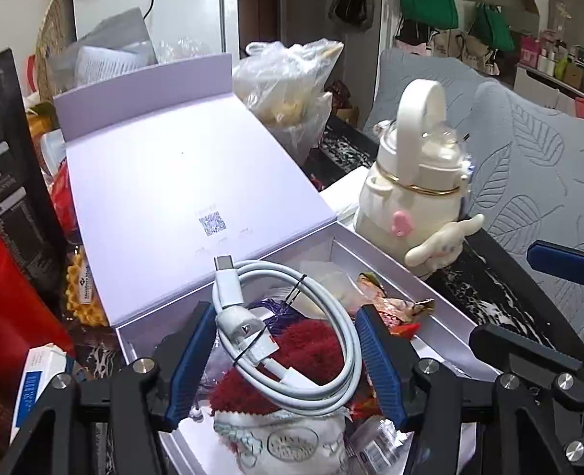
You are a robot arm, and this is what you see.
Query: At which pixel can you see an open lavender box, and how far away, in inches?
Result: (404, 290), 9.5 in
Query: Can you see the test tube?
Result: no
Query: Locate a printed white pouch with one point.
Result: (299, 458)
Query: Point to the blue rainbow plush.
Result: No blue rainbow plush in view, so I can't say.
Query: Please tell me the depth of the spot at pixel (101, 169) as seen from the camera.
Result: approx. 9.5 in
